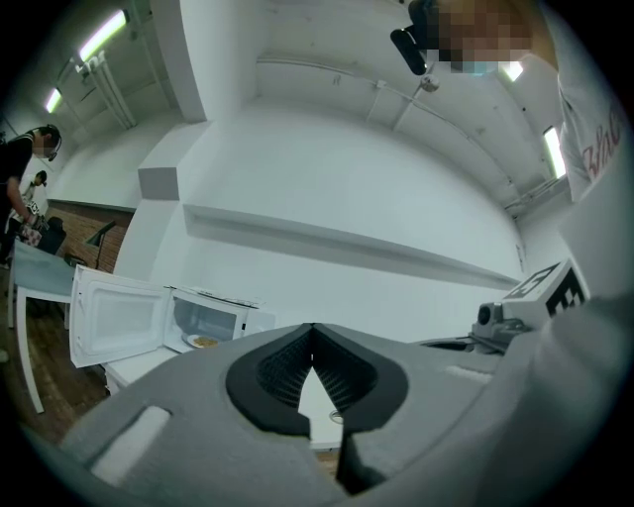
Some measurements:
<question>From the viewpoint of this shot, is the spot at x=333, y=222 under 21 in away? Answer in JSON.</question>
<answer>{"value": false}</answer>
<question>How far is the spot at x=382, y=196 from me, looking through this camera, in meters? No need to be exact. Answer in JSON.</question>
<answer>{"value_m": 1.00}</answer>
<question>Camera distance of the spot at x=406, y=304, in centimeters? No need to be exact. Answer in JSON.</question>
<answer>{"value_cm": 95}</answer>
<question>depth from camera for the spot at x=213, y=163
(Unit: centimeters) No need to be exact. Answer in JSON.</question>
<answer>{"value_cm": 85}</answer>
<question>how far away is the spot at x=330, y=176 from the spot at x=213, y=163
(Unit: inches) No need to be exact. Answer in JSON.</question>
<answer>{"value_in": 33}</answer>
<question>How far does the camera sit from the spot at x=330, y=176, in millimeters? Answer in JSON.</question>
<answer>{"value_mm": 966}</answer>
